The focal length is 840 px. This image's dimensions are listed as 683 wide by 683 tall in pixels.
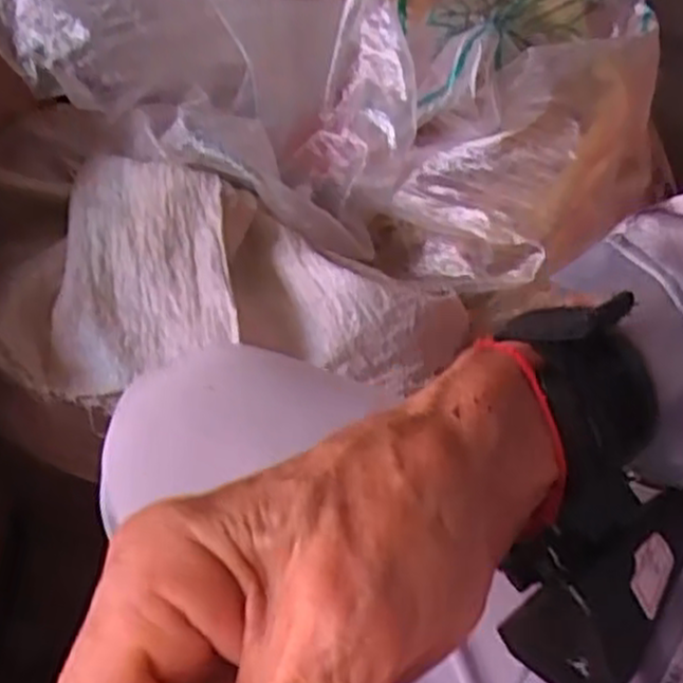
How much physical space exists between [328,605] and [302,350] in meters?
0.324

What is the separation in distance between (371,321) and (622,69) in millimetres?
305

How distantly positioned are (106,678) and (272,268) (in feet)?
1.155

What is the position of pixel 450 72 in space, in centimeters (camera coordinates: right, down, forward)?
(7.6, -18.7, 57.8)

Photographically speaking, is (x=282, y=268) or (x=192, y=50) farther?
(x=192, y=50)

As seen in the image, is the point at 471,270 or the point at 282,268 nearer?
the point at 282,268

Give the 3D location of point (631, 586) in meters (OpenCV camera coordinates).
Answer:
(0.078, 0.065, 0.225)

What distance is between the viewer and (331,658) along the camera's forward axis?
152 mm

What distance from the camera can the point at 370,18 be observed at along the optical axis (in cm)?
57.3

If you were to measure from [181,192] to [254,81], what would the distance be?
0.117 m

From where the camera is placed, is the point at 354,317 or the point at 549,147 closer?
the point at 354,317

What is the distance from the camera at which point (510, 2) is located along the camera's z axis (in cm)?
59.3

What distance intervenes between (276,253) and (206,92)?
139 mm

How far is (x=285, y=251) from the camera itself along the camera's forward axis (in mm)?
495

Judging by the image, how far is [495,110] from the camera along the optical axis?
57.1 cm

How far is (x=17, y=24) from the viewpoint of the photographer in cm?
52.1

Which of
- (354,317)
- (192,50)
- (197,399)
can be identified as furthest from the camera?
(192,50)

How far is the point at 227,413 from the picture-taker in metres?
0.301

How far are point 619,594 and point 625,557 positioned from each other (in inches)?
0.41

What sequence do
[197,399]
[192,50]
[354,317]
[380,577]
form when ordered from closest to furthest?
[380,577]
[197,399]
[354,317]
[192,50]

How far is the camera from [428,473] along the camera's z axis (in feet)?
0.578

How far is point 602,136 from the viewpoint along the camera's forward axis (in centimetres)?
60.3

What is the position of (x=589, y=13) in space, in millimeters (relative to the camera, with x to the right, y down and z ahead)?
(183, -243, 610)
